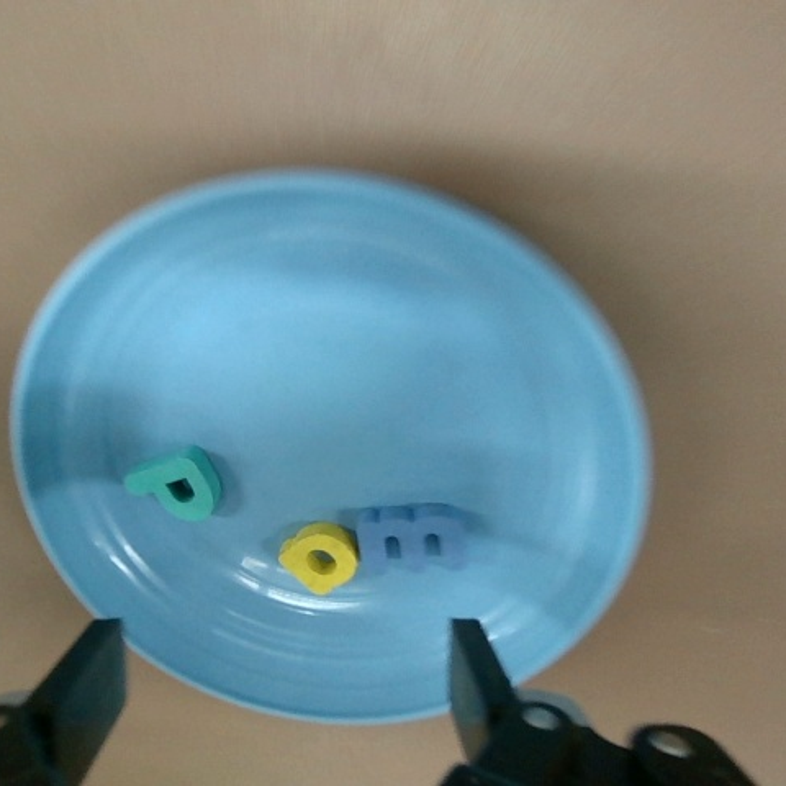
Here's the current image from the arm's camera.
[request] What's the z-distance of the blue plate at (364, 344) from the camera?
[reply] It's roughly 19.6 cm from the lens.
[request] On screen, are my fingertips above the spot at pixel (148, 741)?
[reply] Yes.
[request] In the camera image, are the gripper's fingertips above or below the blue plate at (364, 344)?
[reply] In the camera image, the gripper's fingertips are below the blue plate at (364, 344).
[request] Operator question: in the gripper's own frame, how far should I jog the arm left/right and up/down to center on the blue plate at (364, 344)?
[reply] Move the gripper 2.2 cm to the right and 7.6 cm up.
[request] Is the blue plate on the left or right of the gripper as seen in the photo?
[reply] Right, as far as I can tell.
